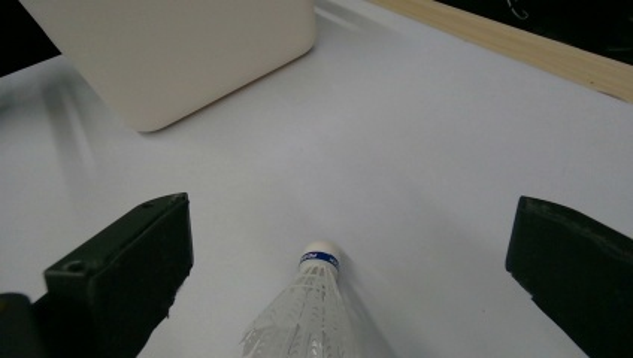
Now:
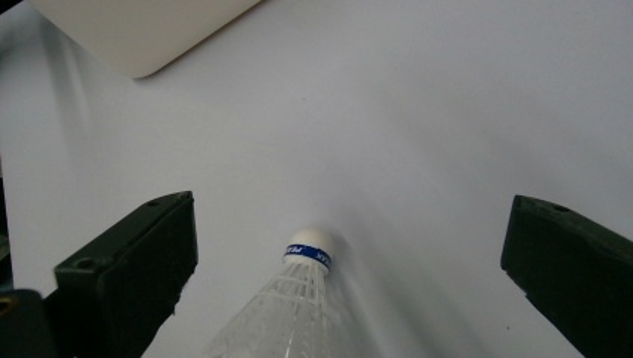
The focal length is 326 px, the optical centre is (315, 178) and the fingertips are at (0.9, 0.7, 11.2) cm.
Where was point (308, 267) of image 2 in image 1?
[323, 269]
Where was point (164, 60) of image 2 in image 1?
[174, 117]
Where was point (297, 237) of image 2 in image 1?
[310, 247]
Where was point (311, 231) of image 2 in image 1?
[321, 242]
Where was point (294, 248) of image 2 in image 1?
[310, 255]
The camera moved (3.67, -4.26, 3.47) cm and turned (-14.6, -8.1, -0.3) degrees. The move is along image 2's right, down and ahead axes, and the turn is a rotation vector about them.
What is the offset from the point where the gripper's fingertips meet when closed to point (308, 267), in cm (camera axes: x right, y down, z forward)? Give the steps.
In image 1: (323, 269)
Lens distortion: small
Corrected for the turn = (323, 269) rotated by (14.6, 8.1, 0.3) degrees = (368, 184)
Parallax in y = 184 − 267 = -83 px
Pixels from centre = 184 − 178 = 6 px
Depth = (focal length × move down − pixels from centre × move ahead) / parallax = (326 × (-4.26) − 6 × 3.47) / (-83) = (-1388.76 − 20.82) / (-83) = -1409.58 / (-83) = 17.0 cm
Right of the camera = (x − centre x) × depth / focal length = (308 − 315) × 17.0 / 326 = -0.4 cm
Down from the camera = (y − centre y) × depth / focal length = (267 − 178) × 17.0 / 326 = 4.6 cm
From the fingertips = (right, down, depth) − fingertips = (-0.4, 4.6, 17.0) − (0.9, 0.7, 11.2) = (-1.3, 3.9, 5.8) cm
Between the fingers? no
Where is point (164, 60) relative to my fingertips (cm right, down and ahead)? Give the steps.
In image 1: (174, 117)
Lens distortion: small
Corrected for the turn = (174, 117) rotated by (14.6, 8.1, 0.3) degrees = (217, 30)
Parallax in x = 217 − 164 = 53 px
Pixels from centre = 217 − 315 = -98 px
Depth = (focal length × move right − pixels from centre × move ahead) / parallax = (326 × 3.67 − (-98) × 3.47) / 53 = (1196.42 − (-340.06)) / 53 = 1536.48 / 53 = 29.0 cm
Right of the camera ≈ -13.6 cm
Down from the camera ≈ -10.7 cm
From the fingertips = (right, down, depth) − fingertips = (-13.6, -10.7, 29.0) − (0.9, 0.7, 11.2) = (-14.5, -11.4, 17.8) cm
Between the fingers? no
